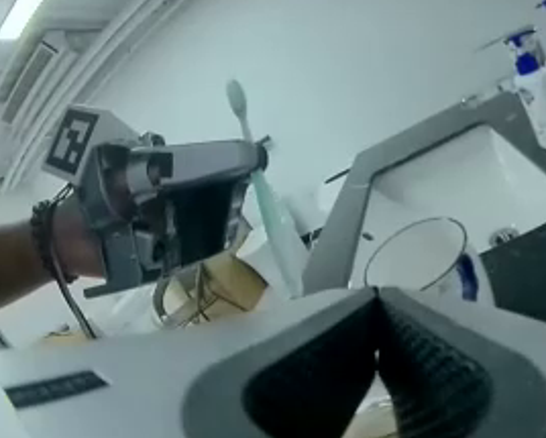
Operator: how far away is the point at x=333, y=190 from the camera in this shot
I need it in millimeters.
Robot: Depth: 2397 millimeters.
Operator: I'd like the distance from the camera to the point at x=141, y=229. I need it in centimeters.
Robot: 26.2 centimeters.
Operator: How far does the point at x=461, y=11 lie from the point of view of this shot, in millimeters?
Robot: Close to 1618 millimeters.
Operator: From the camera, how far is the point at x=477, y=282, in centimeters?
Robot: Its depth is about 17.0 centimeters.
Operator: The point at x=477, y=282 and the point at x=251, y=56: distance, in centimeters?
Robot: It comes to 264.2 centimeters.
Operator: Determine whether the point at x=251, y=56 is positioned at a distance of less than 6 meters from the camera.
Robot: Yes.
